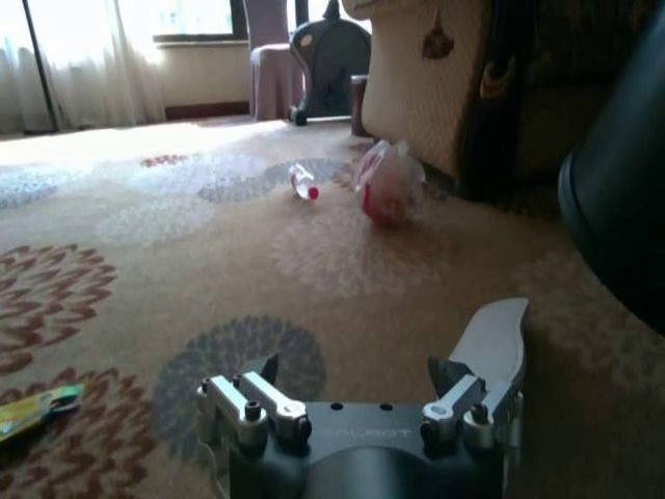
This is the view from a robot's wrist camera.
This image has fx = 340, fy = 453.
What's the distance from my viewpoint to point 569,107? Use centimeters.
100.4

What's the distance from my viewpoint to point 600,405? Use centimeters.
42.6

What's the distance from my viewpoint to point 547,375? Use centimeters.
46.8

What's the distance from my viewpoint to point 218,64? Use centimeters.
302.8

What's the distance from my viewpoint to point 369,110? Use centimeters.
166.4

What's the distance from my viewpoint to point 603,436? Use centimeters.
39.3

